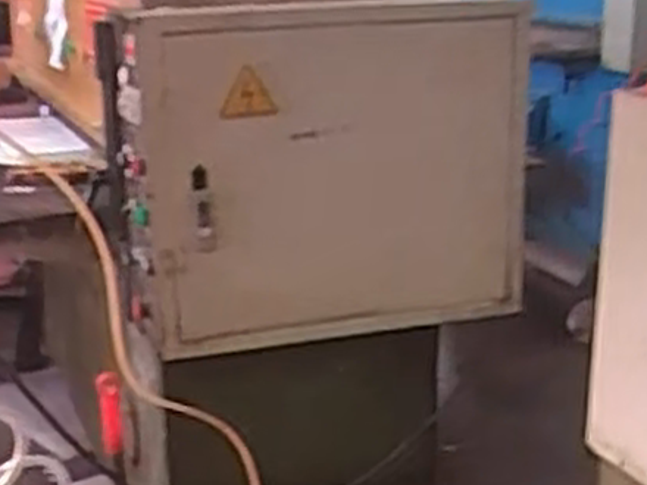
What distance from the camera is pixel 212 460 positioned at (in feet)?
6.335

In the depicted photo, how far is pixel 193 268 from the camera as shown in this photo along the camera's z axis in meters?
1.737

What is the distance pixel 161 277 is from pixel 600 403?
808 mm

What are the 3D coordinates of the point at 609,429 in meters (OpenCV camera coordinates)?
(0.262, 0.172, 1.077)

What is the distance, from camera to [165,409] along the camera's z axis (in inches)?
75.06

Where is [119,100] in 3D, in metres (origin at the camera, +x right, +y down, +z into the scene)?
(-0.299, -0.207, 1.727)

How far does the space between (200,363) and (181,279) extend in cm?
14.6

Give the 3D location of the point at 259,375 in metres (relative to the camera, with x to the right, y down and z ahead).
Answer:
(-0.100, 0.207, 1.810)

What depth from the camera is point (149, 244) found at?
1679mm

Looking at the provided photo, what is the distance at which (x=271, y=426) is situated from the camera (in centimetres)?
192.1

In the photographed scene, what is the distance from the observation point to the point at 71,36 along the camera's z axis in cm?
260.8

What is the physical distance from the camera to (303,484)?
6.562ft

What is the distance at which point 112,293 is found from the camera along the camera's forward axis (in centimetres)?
189.0

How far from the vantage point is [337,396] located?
1.886 metres
